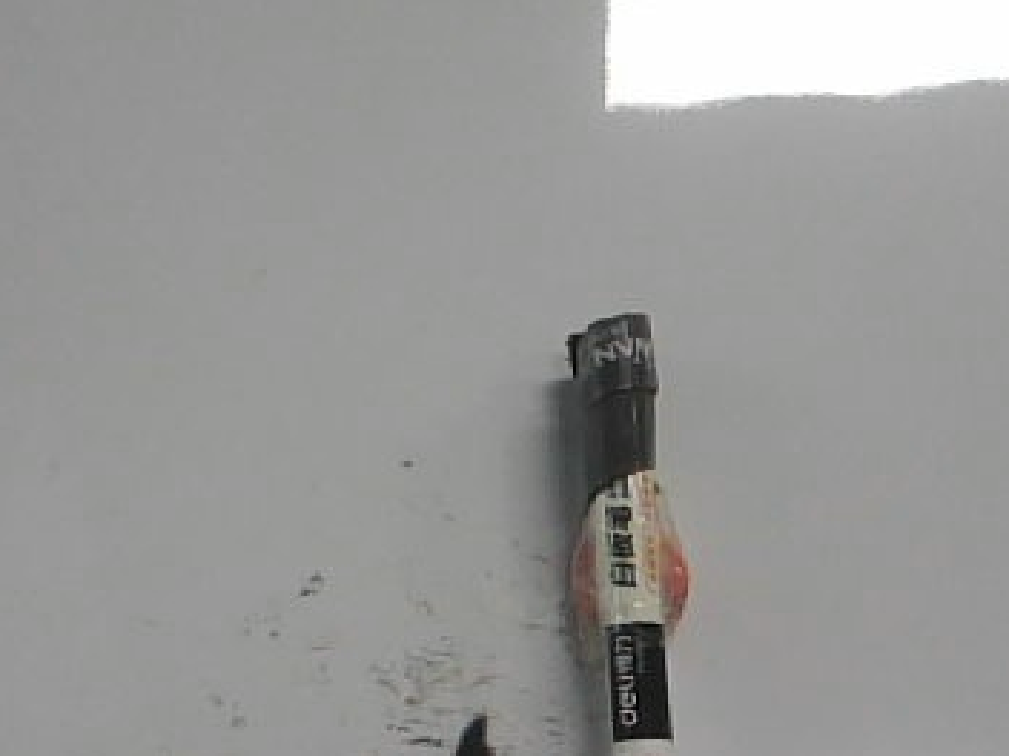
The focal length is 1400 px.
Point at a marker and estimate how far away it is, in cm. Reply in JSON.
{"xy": [632, 577], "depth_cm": 33.9}
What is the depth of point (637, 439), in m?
0.35
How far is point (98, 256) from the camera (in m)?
0.39
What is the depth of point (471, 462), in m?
0.37
